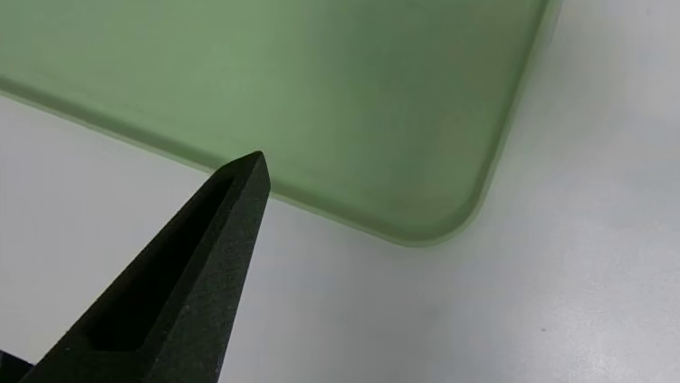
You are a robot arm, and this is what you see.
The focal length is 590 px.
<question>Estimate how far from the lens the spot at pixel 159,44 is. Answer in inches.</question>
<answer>12.8 in</answer>
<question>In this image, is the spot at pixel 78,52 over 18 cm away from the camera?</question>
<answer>yep</answer>
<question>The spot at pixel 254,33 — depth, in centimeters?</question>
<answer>30.8 cm</answer>
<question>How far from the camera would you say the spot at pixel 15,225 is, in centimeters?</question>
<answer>36.0 cm</answer>
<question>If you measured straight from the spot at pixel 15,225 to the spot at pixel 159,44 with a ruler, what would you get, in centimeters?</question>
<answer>13.3 cm</answer>
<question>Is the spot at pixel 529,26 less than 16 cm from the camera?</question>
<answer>nope</answer>
